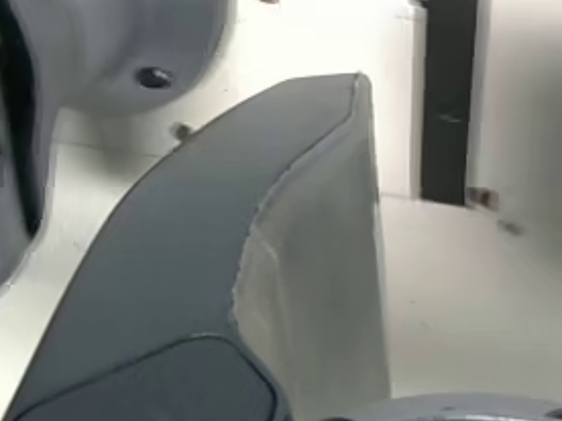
[INFO] camera depth of the spot at pixel (11, 200) (cm): 21.7
[INFO] the spot at pixel (414, 175) z distance from camera (cm): 28.0
[INFO] less depth (the spot at pixel (369, 11) vs the spot at pixel (104, 155)): spot at pixel (369, 11)
